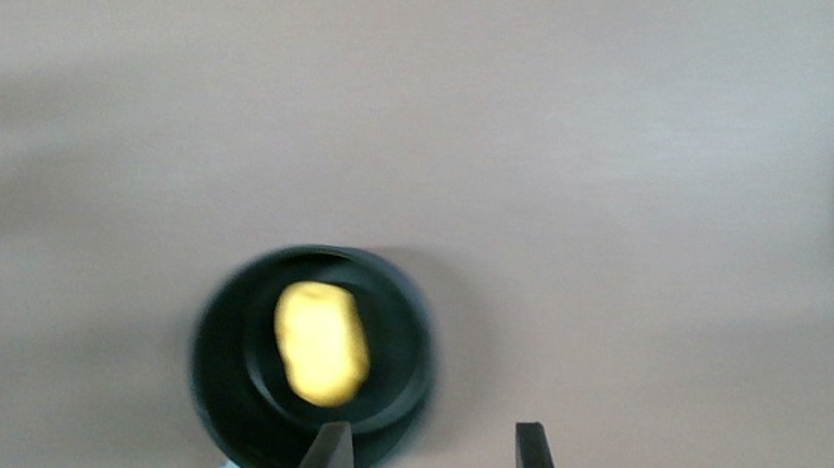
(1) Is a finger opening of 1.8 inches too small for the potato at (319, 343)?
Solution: Yep.
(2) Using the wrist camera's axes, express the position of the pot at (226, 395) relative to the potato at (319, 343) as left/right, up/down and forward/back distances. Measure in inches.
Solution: left: 2.7, then down: 1.5, then back: 0.1
